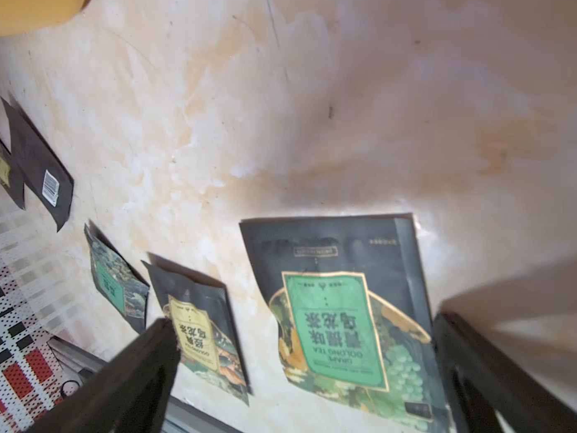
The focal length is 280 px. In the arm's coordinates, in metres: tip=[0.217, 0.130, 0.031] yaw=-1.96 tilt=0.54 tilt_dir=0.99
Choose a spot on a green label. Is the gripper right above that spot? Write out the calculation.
Green label: at (330, 307)
Where the gripper would land: (337, 288)
Offset right in the picture: about -0.003 m
Offset up in the picture: about -0.011 m
Picture right, in the arm's axes = (cos(yaw), sin(yaw)) = (cos(-1.96), sin(-1.96)) = (-0.379, -0.925)
Picture up, in the arm's axes = (-sin(yaw), cos(yaw)) = (0.925, -0.379)
Move = offset right * picture right + offset up * picture up = -0.003 * (-0.379, -0.925) + (-0.011) * (0.925, -0.379) = (-0.009, 0.007) m
New position = tip + move = (0.217, 0.130) + (-0.009, 0.007) = (0.208, 0.137) m
Length of the move = sqrt((-0.009)^2 + 0.007^2) = 0.011 m
Lined up (within 0.02 m)? 0.011 < 0.02, so yes
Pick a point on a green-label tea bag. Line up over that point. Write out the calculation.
Green-label tea bag: at (339, 275)
Where the gripper would land: (337, 288)
Offset right in the picture: about 0.000 m
Offset up in the picture: about 0.005 m
Picture right, in the arm's axes = (cos(yaw), sin(yaw)) = (cos(-1.96), sin(-1.96)) = (-0.379, -0.925)
Picture up, in the arm's axes = (-sin(yaw), cos(yaw)) = (0.925, -0.379)
Move = offset right * picture right + offset up * picture up = 0.000 * (-0.379, -0.925) + 0.005 * (0.925, -0.379) = (0.005, -0.002) m
New position = tip + move = (0.217, 0.130) + (0.005, -0.002) = (0.222, 0.128) m
Length of the move = sqrt(0.005^2 + (-0.002)^2) = 0.005 m
Lined up to begin with (within 0.02 m)? 0.005 < 0.02, so yes
